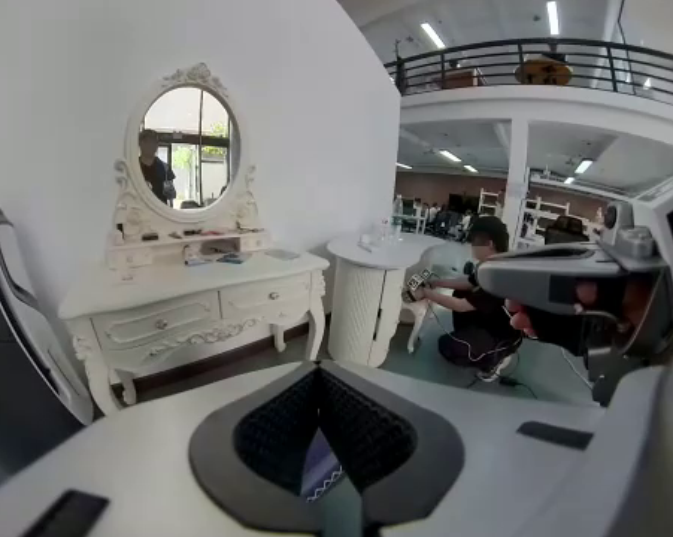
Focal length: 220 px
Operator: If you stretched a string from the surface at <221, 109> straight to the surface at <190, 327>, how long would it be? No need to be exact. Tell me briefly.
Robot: ~0.9 metres
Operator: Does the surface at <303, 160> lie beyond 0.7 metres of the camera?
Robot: yes
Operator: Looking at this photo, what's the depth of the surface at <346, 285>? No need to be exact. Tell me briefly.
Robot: Somewhere near 1.2 metres.
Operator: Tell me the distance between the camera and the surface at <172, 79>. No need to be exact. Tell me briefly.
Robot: Around 0.6 metres.
